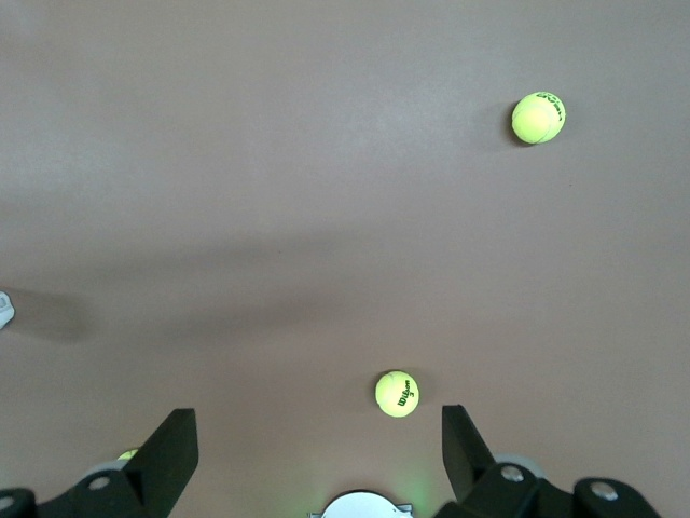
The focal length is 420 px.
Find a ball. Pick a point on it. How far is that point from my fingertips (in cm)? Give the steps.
Where the fingertips would meet: pixel (320, 412), depth ~ 16.4 cm
Ball: pixel (540, 112), depth ~ 54.3 cm
Ahead = object depth - fingertip depth = 54.3 - 16.4 = 37.9 cm
Right of the fingertips ~ 26.4 cm
Down from the fingertips ~ -25.4 cm
Straight-line distance = sqrt(ahead**2 + right**2 + down**2) = sqrt(37.9**2 + 26.4**2 + (-25.4)**2) = 52.7 cm
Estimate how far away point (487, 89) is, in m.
0.59
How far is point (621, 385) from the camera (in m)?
0.69
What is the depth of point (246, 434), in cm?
71.7
